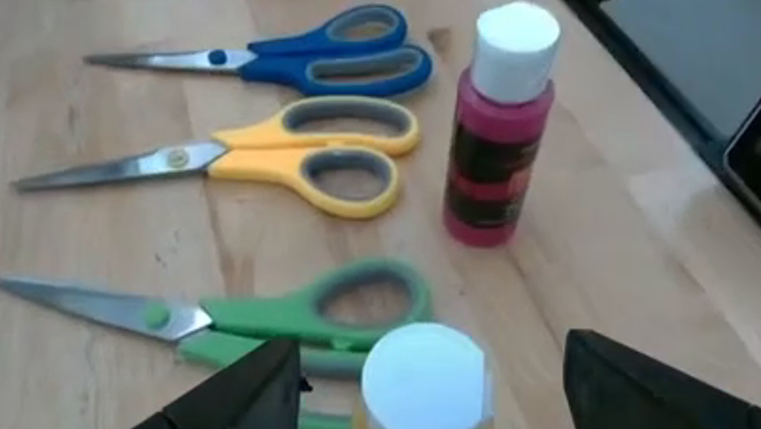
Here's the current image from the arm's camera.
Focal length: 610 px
Operator: From the camera's view, which side of the yellow scissors at pixel [252, 163] should I push, right or left, to slide it toward the magenta bottle at pixel [495, 123]?
[1] right
[2] left
Robot: 2
Operator: To move the green scissors at pixel [235, 322] onto the spot of the magenta bottle at pixel [495, 123] by the shortest path, which way does it go in the image, left or right?
[1] right
[2] left
Robot: 1
Operator: Moving the yellow scissors at pixel [252, 163] away from the photo's centre by pulling: which side is the puller on, left or right?
[1] right
[2] left
Robot: 2
